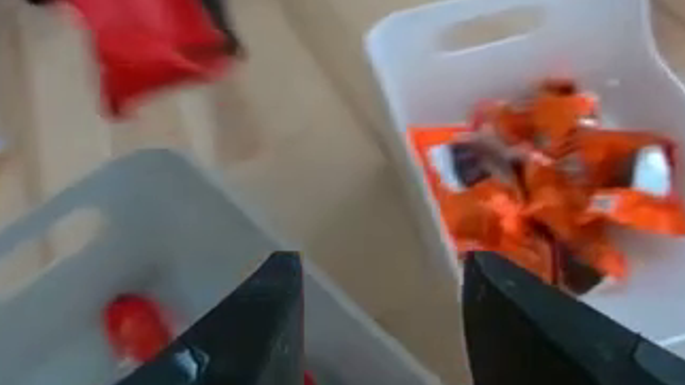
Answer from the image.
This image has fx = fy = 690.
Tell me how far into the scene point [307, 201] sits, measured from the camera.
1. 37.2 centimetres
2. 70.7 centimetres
1. 37.2 centimetres
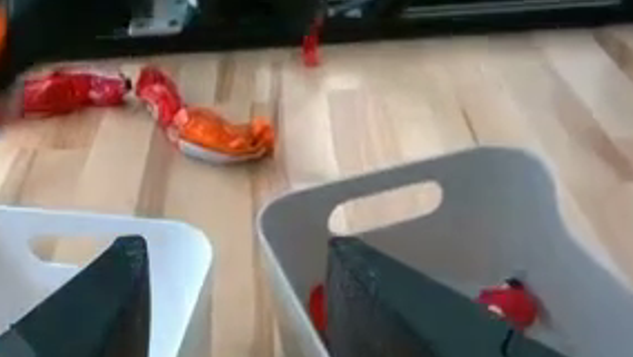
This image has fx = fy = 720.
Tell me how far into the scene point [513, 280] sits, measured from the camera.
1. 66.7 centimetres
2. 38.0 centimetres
2. 38.0 centimetres
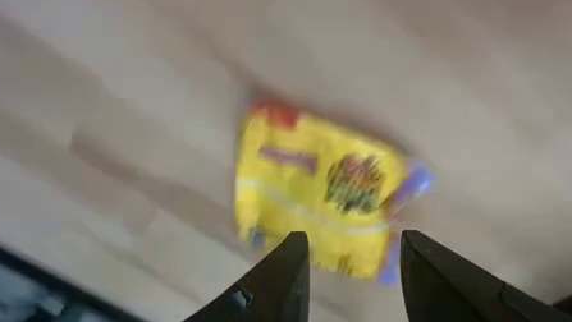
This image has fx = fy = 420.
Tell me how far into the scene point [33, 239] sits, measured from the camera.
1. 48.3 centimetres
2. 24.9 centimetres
2. 24.9 centimetres
